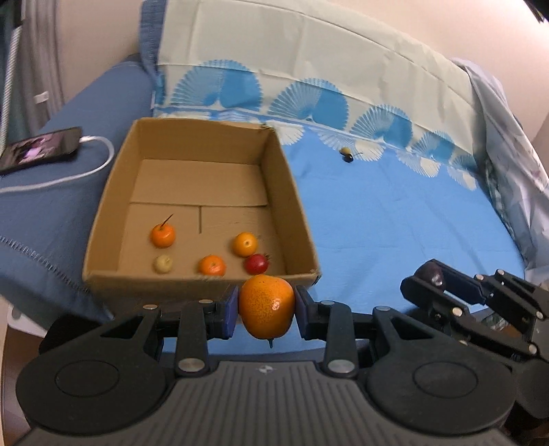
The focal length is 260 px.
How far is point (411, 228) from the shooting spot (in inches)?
23.44

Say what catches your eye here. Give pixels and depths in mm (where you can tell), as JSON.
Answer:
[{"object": "small yellow-and-dark fruit", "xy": [346, 152], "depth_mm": 715}, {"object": "light blue sheet", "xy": [395, 222], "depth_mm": 595}, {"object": "open cardboard box", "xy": [295, 206], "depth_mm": 379}, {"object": "white cable", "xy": [110, 151]}, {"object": "phone", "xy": [41, 147]}, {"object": "large orange", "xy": [266, 304], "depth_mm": 126}]

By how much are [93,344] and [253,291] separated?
8.5cm

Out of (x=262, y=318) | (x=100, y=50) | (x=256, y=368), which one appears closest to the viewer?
(x=256, y=368)

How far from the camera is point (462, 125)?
0.806 meters

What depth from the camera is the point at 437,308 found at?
0.134m

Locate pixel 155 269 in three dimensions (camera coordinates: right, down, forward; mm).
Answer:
(-166, 59, 349)

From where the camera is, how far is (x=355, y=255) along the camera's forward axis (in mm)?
501

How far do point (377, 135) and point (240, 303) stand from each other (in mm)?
900

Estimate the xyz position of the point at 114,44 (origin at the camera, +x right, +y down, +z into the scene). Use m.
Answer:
(-0.561, -0.673, 0.615)

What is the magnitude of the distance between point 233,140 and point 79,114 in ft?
1.086

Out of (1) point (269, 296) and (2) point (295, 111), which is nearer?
(1) point (269, 296)

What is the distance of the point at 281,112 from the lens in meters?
0.736

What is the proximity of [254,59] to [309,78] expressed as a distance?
0.175 meters

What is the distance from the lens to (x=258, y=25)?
21.55 inches

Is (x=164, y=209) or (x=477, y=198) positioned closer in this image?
(x=164, y=209)

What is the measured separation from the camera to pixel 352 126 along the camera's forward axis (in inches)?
31.53

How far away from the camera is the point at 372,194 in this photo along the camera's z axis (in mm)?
644
